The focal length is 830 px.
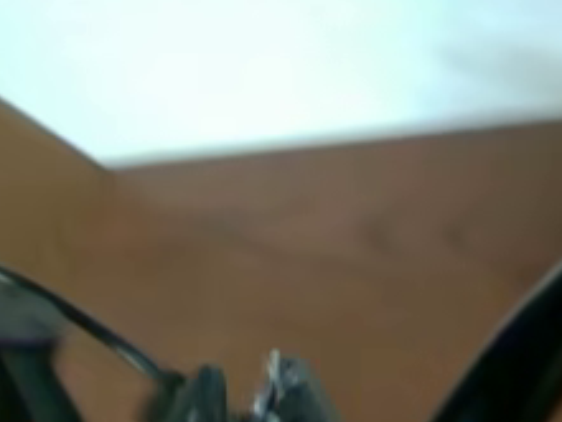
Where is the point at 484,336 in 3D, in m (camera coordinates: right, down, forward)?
(0.150, 0.092, 0.633)

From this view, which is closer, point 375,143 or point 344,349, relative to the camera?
point 344,349

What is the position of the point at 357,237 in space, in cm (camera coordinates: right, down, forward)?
(6.8, 2.3, 76.5)

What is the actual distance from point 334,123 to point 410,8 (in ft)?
0.71

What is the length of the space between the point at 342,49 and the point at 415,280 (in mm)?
202

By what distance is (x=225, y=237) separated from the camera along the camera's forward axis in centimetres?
89.3

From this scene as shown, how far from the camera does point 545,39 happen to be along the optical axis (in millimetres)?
600

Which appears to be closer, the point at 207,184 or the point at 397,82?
the point at 397,82

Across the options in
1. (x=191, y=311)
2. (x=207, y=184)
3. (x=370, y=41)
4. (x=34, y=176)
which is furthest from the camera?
(x=34, y=176)

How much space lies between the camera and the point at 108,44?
0.81m

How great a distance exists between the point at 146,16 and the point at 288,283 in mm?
283

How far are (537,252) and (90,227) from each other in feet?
2.09

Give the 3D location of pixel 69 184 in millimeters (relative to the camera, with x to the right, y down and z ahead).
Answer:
(-290, -38, 1119)

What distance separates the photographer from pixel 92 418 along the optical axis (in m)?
0.89

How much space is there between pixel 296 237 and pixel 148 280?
0.705ft

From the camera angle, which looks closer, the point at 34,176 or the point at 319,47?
the point at 319,47

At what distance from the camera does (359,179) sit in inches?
31.45

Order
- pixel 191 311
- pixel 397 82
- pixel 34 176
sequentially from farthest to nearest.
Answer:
pixel 34 176 → pixel 191 311 → pixel 397 82

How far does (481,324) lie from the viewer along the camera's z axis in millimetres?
637

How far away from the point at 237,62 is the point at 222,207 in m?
0.20

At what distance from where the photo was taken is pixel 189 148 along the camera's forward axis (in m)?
0.99

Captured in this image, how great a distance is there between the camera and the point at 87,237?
1.08 metres

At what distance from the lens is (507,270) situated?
64.6 centimetres
